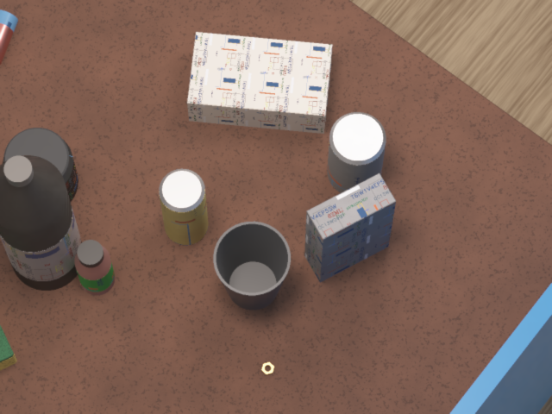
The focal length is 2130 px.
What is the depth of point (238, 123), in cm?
260.5
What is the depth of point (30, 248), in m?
2.386
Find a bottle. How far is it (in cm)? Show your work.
Position in the image: (94, 267)
Opposite edges: (76, 271), (112, 263)
Apparent size = sqrt((112 - 76)**2 + (271 - 263)**2) = 37 px
True size ~ 4.2 cm
Depth = focal length * true size / apparent size = 2130 * 4.2 / 37 = 241.8 cm
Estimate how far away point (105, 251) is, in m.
2.475
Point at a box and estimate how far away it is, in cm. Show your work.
Position in the image: (260, 82)
Opposite edges: (190, 76), (328, 89)
Apparent size = sqrt((328 - 190)**2 + (89 - 76)**2) = 139 px
True size ~ 16.6 cm
Depth = focal length * true size / apparent size = 2130 * 16.6 / 139 = 254.4 cm
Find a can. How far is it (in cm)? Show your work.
Position in the image: (354, 150)
Opposite edges: (329, 151), (383, 154)
Apparent size = sqrt((383 - 329)**2 + (154 - 151)**2) = 54 px
True size ~ 6.3 cm
Depth = focal length * true size / apparent size = 2130 * 6.3 / 54 = 248.5 cm
